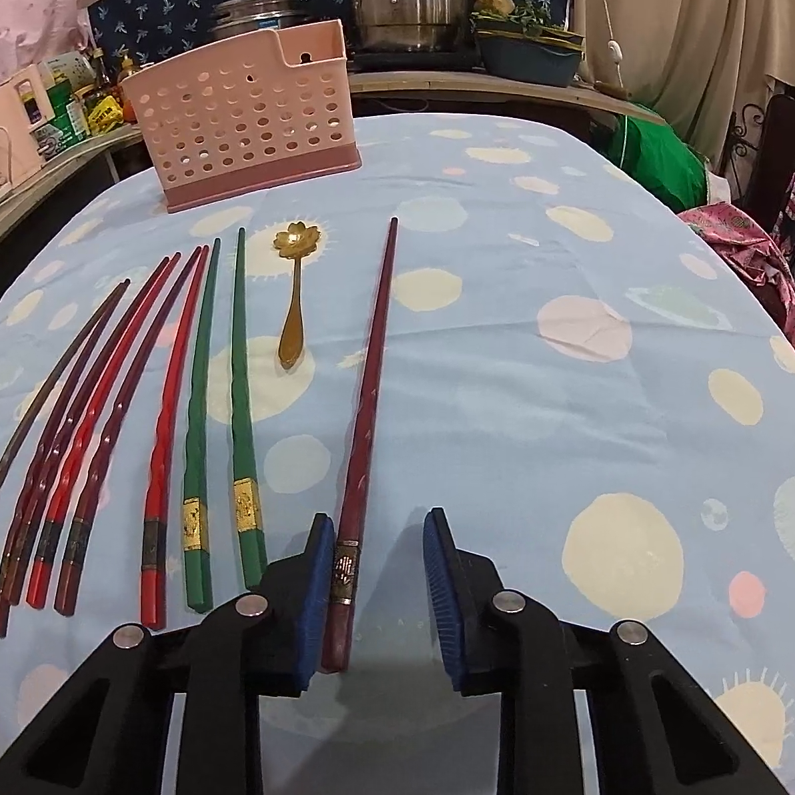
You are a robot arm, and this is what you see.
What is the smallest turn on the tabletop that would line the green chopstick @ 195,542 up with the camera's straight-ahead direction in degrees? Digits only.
8
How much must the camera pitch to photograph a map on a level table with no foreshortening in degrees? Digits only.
39
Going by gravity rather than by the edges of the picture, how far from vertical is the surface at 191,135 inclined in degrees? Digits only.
1
